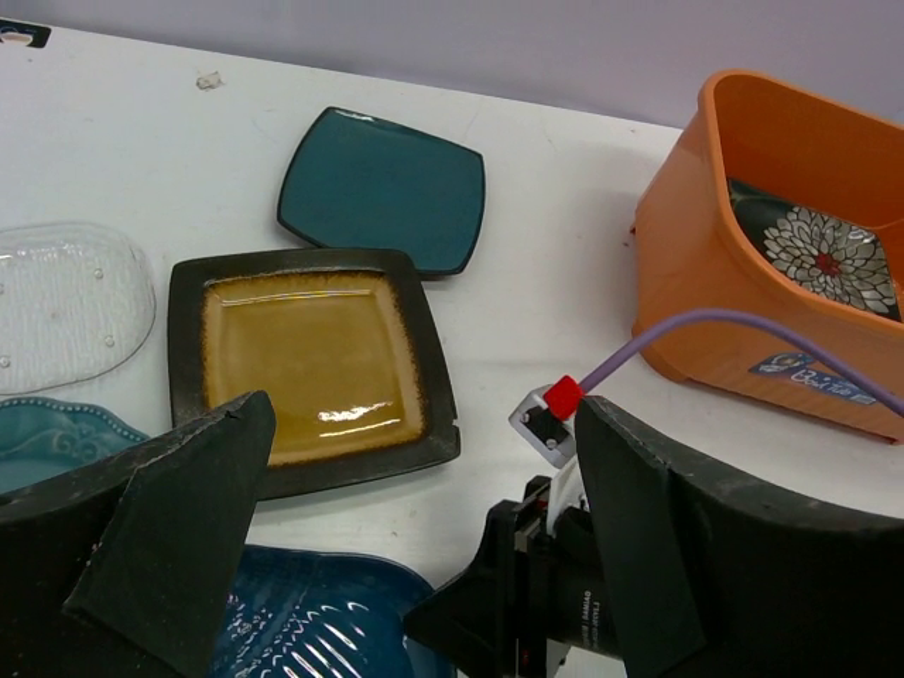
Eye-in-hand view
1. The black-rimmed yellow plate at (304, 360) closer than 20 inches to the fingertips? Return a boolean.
True
